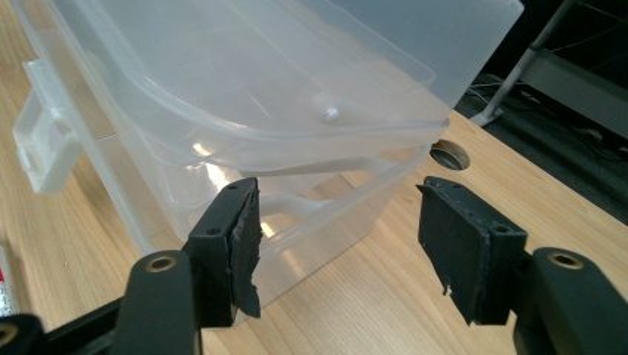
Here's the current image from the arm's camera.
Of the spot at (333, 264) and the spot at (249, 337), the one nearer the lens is the spot at (249, 337).
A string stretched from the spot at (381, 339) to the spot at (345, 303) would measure 0.03m.
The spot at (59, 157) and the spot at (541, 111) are 2.14m apart.
